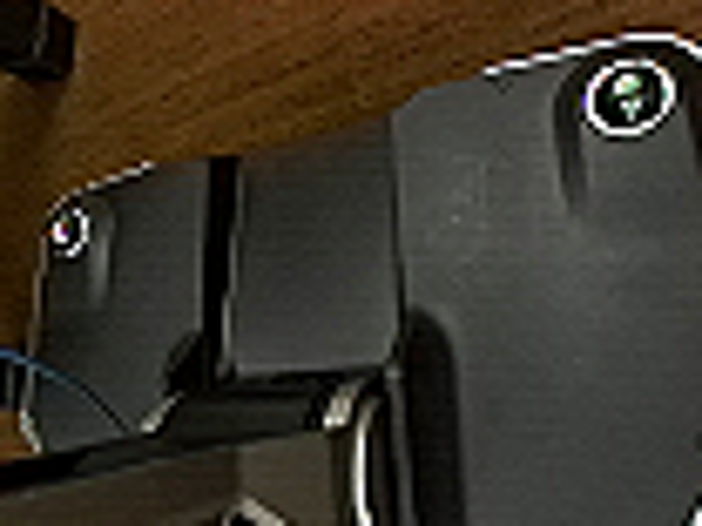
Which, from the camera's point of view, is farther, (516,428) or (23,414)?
(23,414)

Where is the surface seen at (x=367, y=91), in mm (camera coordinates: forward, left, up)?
(626, -17, 174)

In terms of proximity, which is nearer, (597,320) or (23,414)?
(597,320)

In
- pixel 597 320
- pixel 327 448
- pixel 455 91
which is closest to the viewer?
pixel 327 448

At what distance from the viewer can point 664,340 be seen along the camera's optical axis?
1.329ft

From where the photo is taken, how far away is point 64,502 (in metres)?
0.204

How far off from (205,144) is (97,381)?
28.7 cm

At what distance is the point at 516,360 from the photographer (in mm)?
432

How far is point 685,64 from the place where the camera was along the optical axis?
436mm

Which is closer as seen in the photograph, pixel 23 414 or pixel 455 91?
pixel 455 91

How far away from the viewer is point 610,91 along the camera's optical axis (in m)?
0.445

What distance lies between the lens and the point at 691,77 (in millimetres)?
433

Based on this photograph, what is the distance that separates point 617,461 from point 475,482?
0.092 metres

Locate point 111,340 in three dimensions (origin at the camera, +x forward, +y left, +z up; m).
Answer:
(0.601, 0.240, -0.078)

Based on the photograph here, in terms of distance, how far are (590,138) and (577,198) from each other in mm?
46

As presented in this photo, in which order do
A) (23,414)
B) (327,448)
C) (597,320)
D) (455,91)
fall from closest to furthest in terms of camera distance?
(327,448) → (597,320) → (455,91) → (23,414)

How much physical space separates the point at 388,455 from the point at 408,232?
175mm

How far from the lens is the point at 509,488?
0.412m

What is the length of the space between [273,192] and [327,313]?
5.96 inches

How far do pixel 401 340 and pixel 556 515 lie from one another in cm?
15.7

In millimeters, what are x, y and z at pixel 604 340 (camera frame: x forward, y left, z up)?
(419, -171, -53)

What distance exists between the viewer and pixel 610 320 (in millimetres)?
420

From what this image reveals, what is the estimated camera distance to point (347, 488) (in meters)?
0.370
